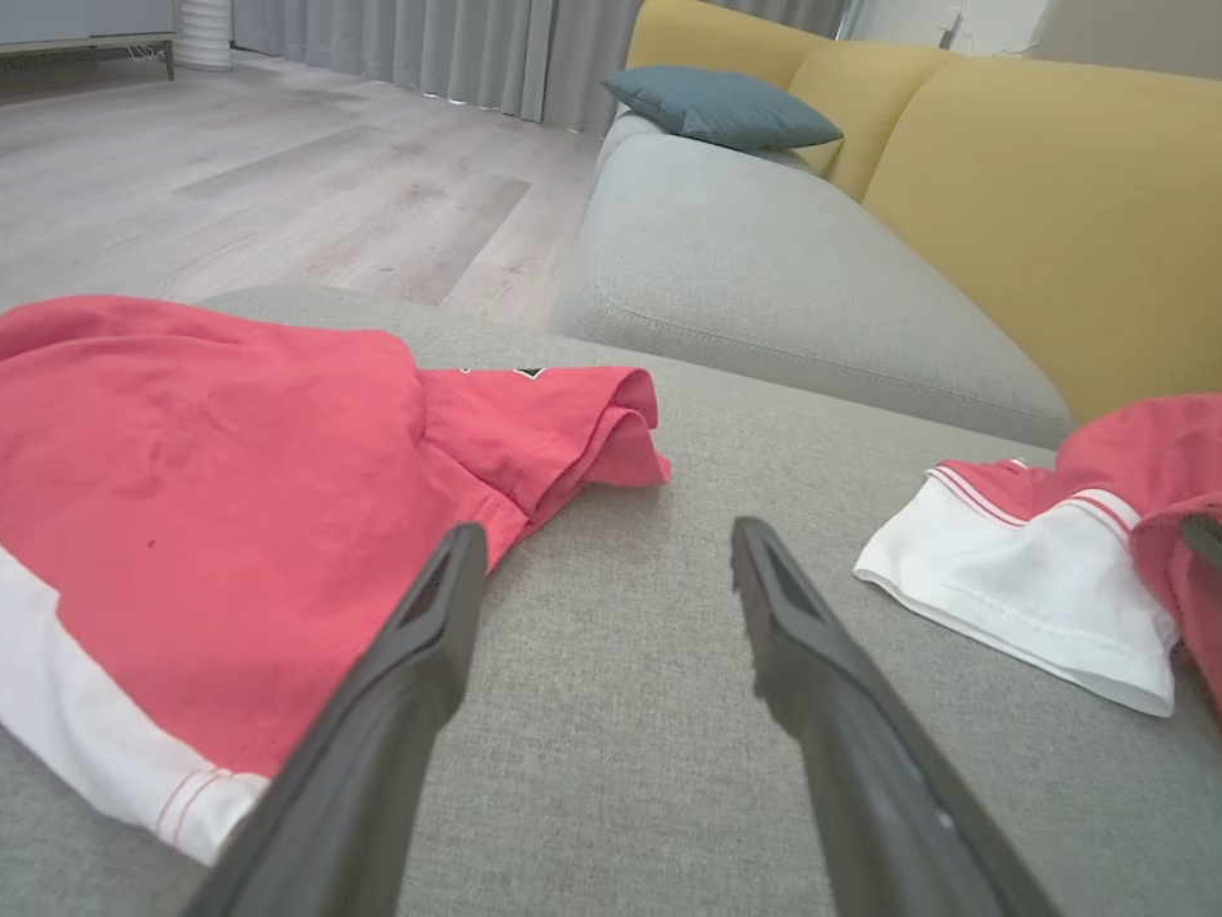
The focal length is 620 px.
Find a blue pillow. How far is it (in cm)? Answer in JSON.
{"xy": [719, 107], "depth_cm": 147.2}
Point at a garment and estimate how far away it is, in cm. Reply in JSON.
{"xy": [1190, 447], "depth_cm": 28.1}
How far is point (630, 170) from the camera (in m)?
1.054
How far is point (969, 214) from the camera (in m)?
1.006
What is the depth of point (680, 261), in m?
0.657
